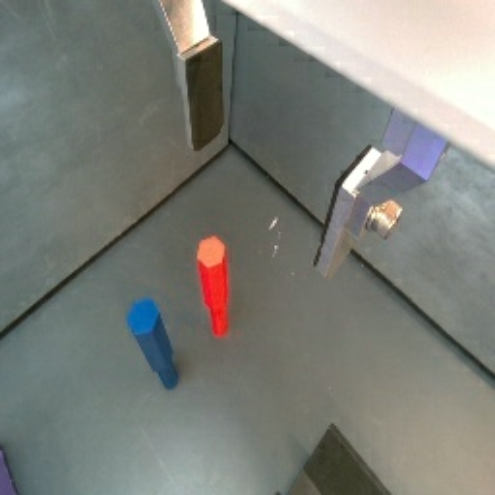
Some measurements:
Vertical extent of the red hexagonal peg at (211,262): 10.0 cm.
